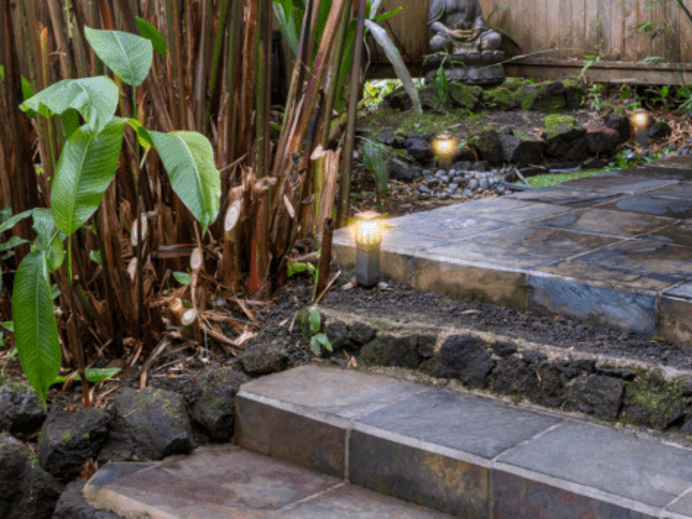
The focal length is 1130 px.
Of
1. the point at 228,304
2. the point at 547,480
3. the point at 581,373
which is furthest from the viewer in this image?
the point at 228,304

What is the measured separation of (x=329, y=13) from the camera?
10.6 feet

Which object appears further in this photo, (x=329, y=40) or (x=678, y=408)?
(x=329, y=40)

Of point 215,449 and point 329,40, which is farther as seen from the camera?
point 329,40

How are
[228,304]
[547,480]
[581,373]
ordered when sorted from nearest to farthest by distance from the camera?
[547,480] < [581,373] < [228,304]

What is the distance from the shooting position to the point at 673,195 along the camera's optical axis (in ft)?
13.6

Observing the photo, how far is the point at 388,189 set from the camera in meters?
4.56

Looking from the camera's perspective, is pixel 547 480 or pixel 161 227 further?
pixel 161 227

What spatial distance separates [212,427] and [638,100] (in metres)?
4.54

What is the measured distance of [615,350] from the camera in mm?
2655

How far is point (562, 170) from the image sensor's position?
17.6ft

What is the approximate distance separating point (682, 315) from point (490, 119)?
3322mm

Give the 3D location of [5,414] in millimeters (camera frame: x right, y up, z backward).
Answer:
(-834, -380, -2728)

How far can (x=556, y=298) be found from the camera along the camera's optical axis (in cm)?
290

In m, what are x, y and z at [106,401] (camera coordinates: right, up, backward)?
(-0.60, -0.35, -2.79)

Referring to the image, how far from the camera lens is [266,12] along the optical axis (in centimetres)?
317

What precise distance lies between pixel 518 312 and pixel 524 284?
0.24 feet

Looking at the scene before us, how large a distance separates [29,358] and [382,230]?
3.72 ft

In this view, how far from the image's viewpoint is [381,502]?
241 centimetres

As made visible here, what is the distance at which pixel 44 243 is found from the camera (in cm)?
255

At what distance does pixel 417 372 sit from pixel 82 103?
3.58 feet

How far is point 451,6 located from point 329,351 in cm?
420

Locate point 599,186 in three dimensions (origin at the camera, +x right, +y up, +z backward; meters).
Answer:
(0.97, 0.28, -4.40)
